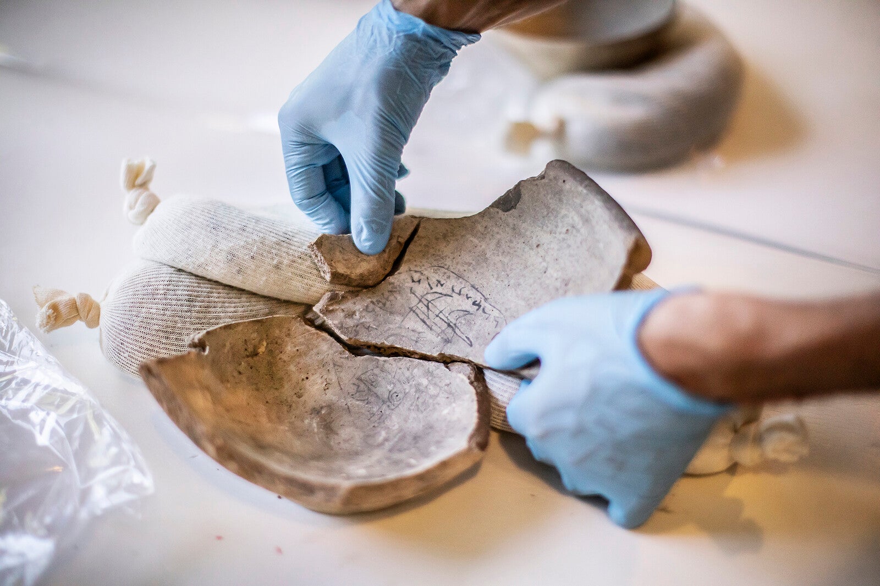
Input: Let me know the depth of pixel (124, 315).
A) 44.6 centimeters
B) 66.5 centimeters
Output: A
Input: Note to self: check how much farther pixel (788, 132) is from the camera than the beige knitted textile at (156, 310).
A) 35.5 centimeters
B) 70.4 centimeters
C) 25.2 centimeters
D) 50.0 centimeters
Output: C
Input: distance camera the tied fabric knot at (138, 189)
A) 51.1 centimeters
B) 26.1 centimeters
Output: A
Input: So is pixel (705, 75) further from the camera than 100 centimeters, would you say?
A) No
B) Yes
Output: A
Input: How far from the camera would you say the blue nitrile glove at (602, 402) is?
A) 9.5 centimeters
B) 18.4 centimeters
C) 4.9 centimeters
D) 35.6 centimeters
Output: D
Input: So is pixel (648, 121) further from the camera than 120 centimeters, would you say?
A) No
B) Yes
Output: A
Input: dist the tied fabric knot at (138, 189) to pixel (705, 75)?
A) 45.6 centimeters
B) 66.4 centimeters
Output: A
